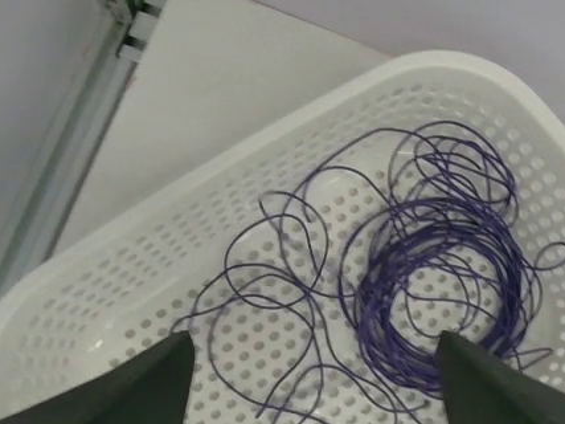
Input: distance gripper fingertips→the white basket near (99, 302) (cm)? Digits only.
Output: 21.4
